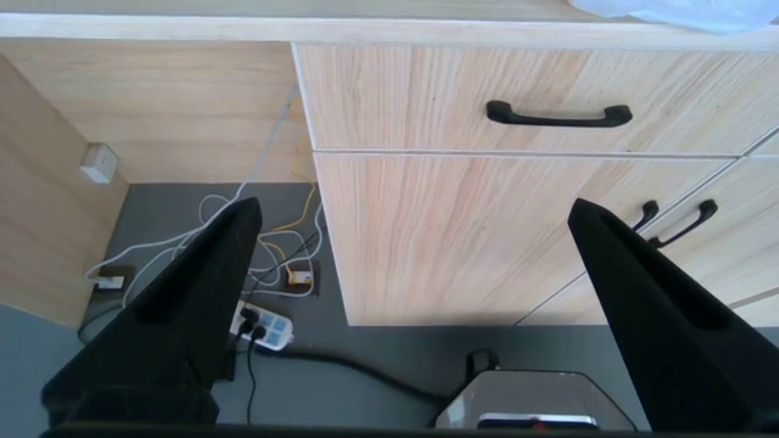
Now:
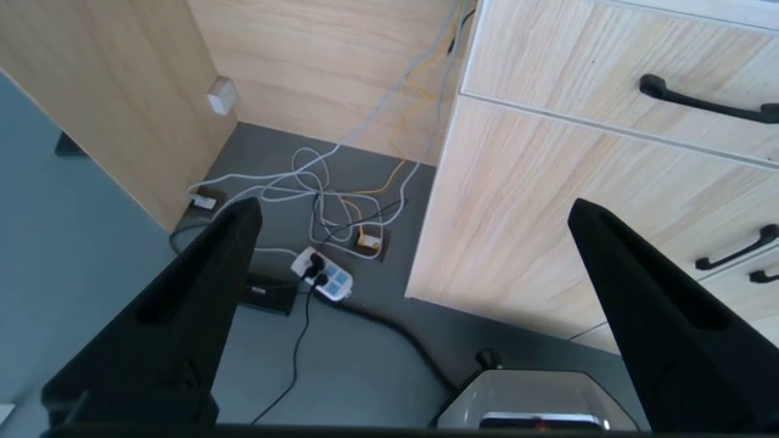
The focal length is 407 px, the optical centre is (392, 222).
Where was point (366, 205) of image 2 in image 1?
[289, 240]
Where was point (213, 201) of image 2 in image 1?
[121, 278]
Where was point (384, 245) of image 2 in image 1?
[315, 277]
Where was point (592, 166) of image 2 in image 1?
[473, 186]
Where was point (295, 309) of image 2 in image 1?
[238, 372]
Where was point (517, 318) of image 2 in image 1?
[462, 319]
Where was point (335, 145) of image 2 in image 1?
[240, 185]
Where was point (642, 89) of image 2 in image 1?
[490, 116]
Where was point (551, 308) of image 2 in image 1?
[489, 304]
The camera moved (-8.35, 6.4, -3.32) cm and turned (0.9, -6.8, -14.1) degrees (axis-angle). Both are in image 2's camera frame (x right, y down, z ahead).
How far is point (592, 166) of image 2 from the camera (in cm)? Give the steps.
In image 1: (473, 186)
Lens distortion: small
With the camera's turn undone = (473, 186) rotated by (-0.9, 6.8, 14.1) degrees = (530, 219)
Disparity in x = 530 - 592 = -62 px
Pixels from centre = 530 - 392 = 138 px
Depth = (focal length × move right - pixels from centre × move ahead) / disparity = (407 × (-8.35) - 138 × (-3.32)) / (-62) = (-3398.45 - (-458.16)) / (-62) = -2940.29 / (-62) = 47.4 cm
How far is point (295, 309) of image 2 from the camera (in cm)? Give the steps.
In image 1: (238, 372)
Lens distortion: small
With the camera's turn undone = (238, 372) rotated by (-0.9, 6.8, 14.1) degrees = (259, 338)
Disparity in x = 259 - 295 = -36 px
Pixels from centre = 259 - 392 = -133 px
Depth = (focal length × move right - pixels from centre × move ahead) / disparity = (407 × (-8.35) - (-133) × (-3.32)) / (-36) = (-3398.45 - 441.56) / (-36) = -3840.01 / (-36) = 106.7 cm
